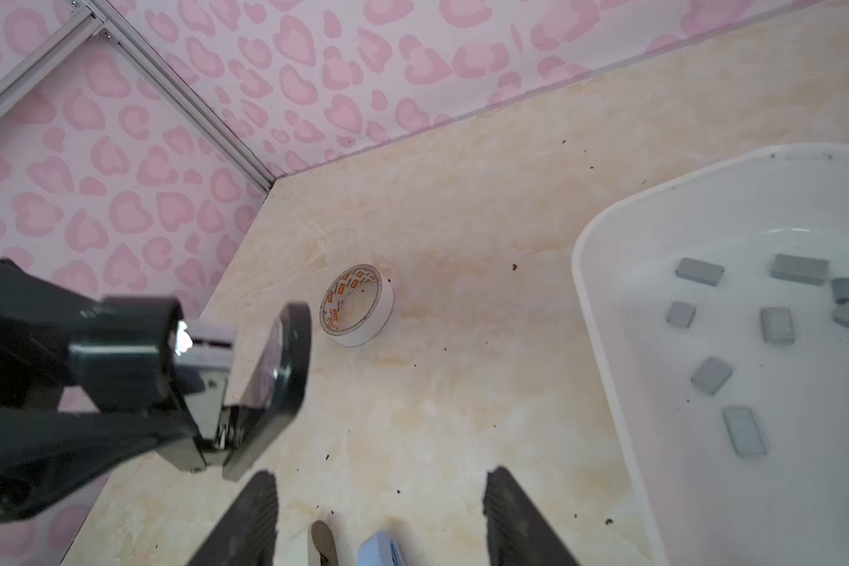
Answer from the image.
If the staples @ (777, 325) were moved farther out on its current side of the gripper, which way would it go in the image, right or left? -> right
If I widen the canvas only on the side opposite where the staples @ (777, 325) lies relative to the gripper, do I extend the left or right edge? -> left
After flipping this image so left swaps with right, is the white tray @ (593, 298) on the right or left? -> left
